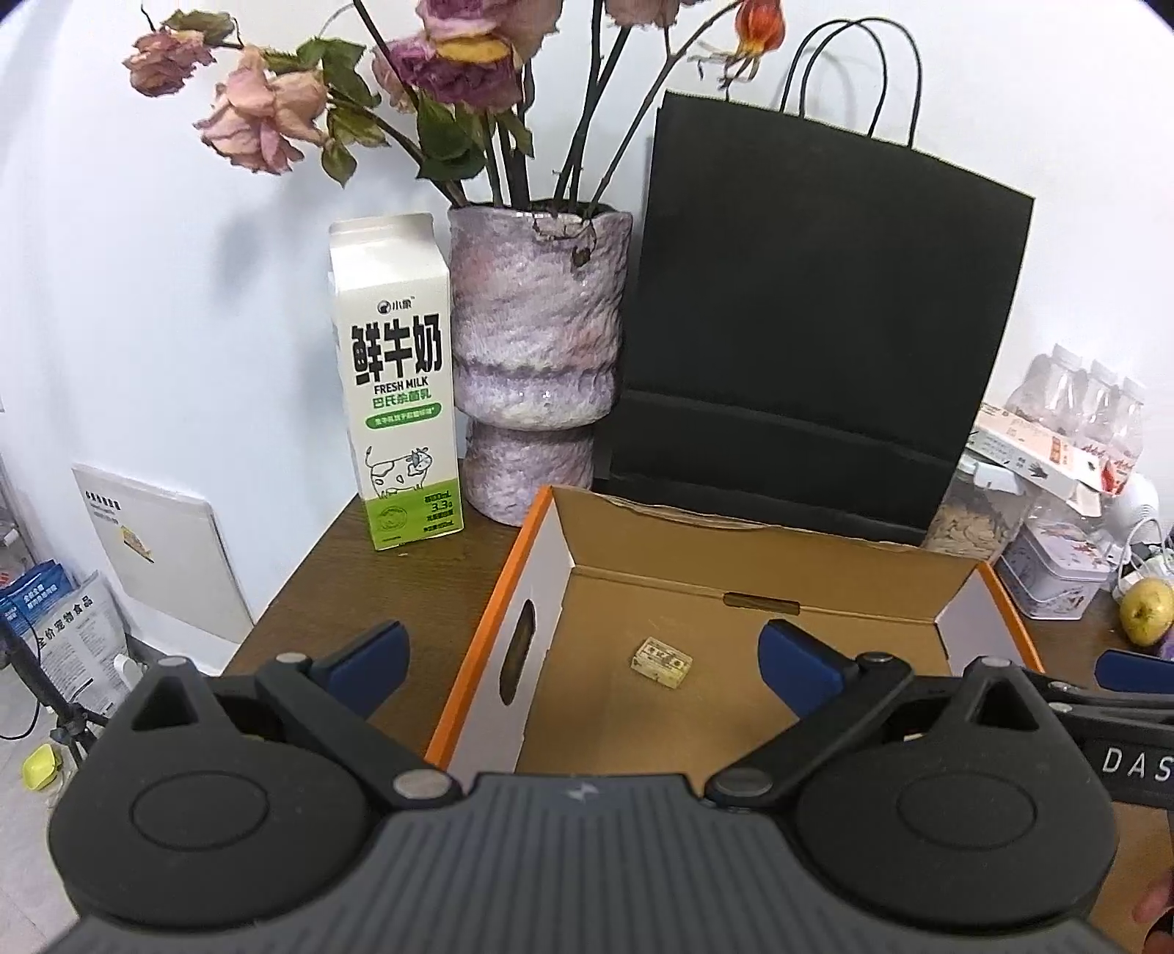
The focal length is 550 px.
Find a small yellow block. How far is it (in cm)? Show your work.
Position in the image: (654, 660)
Edges: (636, 650), (685, 674)
Size in the image = sqrt((685 - 636)**2 + (674 - 650)**2) = 55 px
True size ~ 3.3 cm
Depth = focal length * true size / size in the image = 550 * 3.3 / 55 = 33.0 cm
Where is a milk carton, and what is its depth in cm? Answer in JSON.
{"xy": [389, 273], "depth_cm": 30.0}
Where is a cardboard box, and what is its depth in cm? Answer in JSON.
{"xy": [1045, 459], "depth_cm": 30.5}
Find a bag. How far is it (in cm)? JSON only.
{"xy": [817, 316], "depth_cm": 31.1}
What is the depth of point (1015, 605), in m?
0.39
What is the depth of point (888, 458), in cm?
34.5
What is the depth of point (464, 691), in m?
0.22
